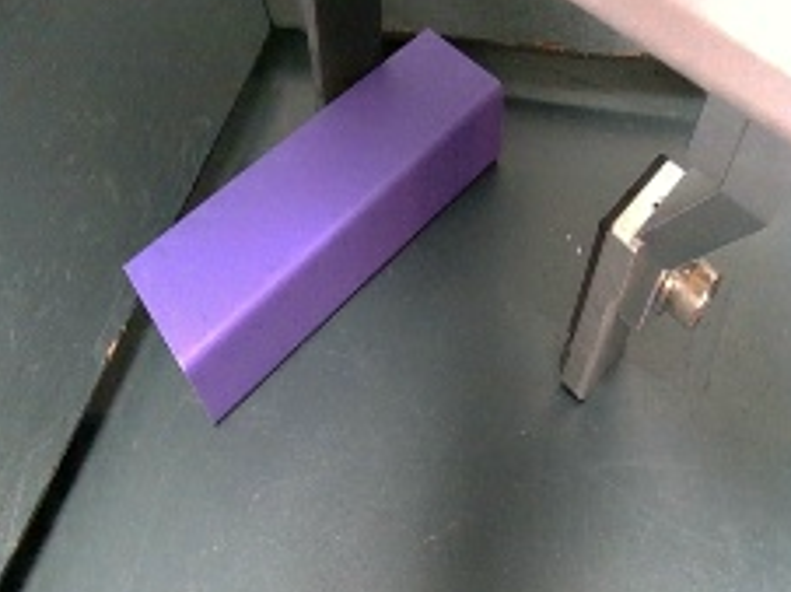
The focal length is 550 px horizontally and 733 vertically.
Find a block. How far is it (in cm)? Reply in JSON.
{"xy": [260, 264], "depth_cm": 12.8}
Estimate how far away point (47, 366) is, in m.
0.124
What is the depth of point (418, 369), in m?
0.137
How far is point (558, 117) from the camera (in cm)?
17.6
